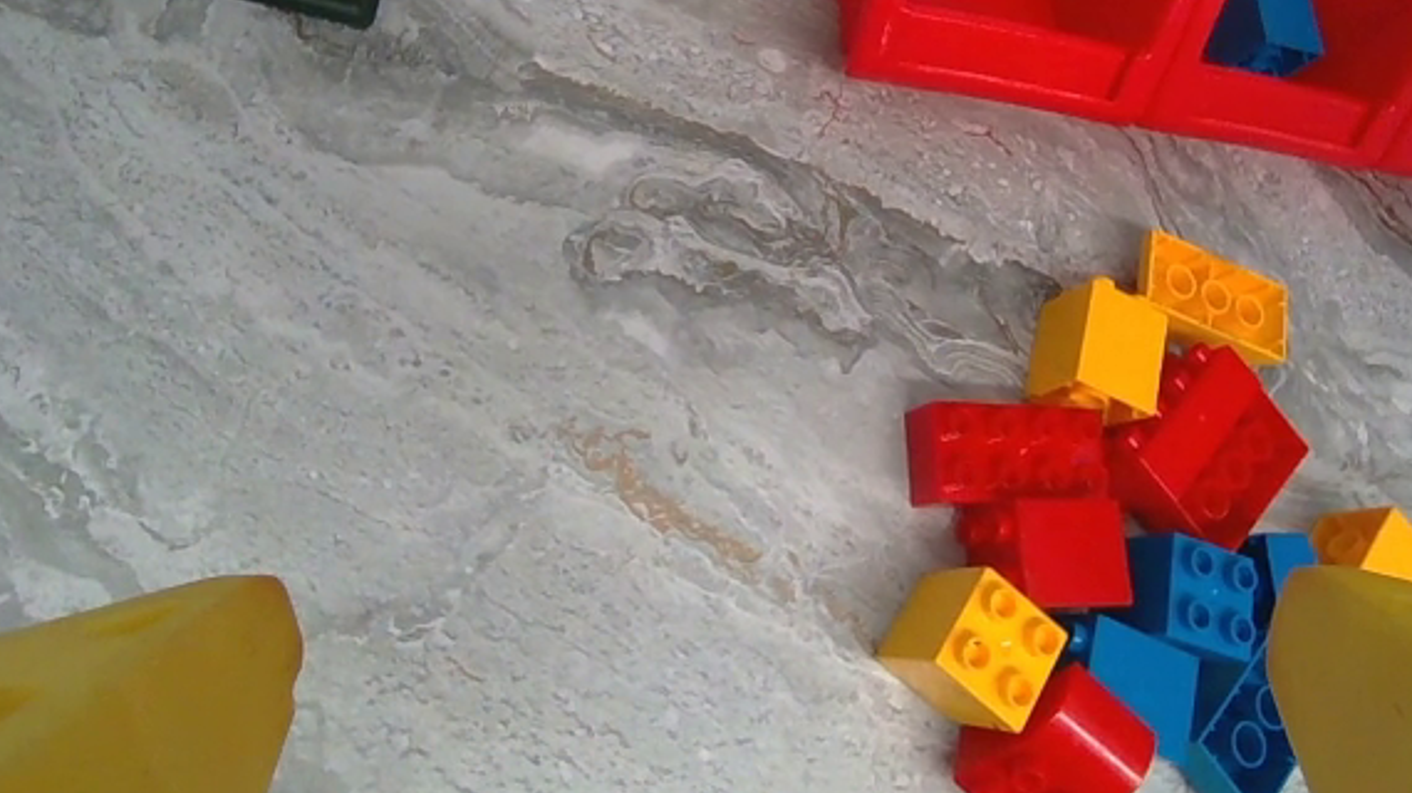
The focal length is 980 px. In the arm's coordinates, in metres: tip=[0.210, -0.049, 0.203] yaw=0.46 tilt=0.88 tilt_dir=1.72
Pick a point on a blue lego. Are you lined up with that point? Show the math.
Blue lego: at (1195, 588)
Going straight down, the gripper lands at: (529, 639)
Error right in the picture ≈ 0.195 m
Error up in the picture ≈ 0.016 m
Picture right, in the arm's axes = (cos(yaw), sin(yaw)) = (cos(0.46), sin(0.46)) = (0.896, 0.444)
Picture up, in the arm's axes = (-sin(yaw), cos(yaw)) = (-0.444, 0.896)
Move = error right × picture right + error up × picture up = 0.195 × (0.896, 0.444) + 0.016 × (-0.444, 0.896) = (0.168, 0.101) m
Target = tip + move = (0.210, -0.049) + (0.168, 0.101) = (0.378, 0.052) m
Distance to move = √(0.168² + 0.101²) = 0.196 m
Lined up (within 0.02 m)? 0.196 ≥ 0.02, so no
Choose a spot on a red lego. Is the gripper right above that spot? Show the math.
Red lego: at (1046, 779)
Going straight down, the gripper lands at: (529, 639)
Error right in the picture ≈ 0.139 m
Error up in the picture ≈ -0.035 m
Picture right, in the arm's axes = (cos(yaw), sin(yaw)) = (cos(0.46), sin(0.46)) = (0.896, 0.444)
Picture up, in the arm's axes = (-sin(yaw), cos(yaw)) = (-0.444, 0.896)
Move = error right × picture right + error up × picture up = 0.139 × (0.896, 0.444) + (-0.035) × (-0.444, 0.896) = (0.140, 0.030) m
Target = tip + move = (0.210, -0.049) + (0.140, 0.030) = (0.350, -0.019) m
Distance to move = √(0.140² + 0.030²) = 0.143 m
Lined up (within 0.02 m)? 0.143 ≥ 0.02, so no
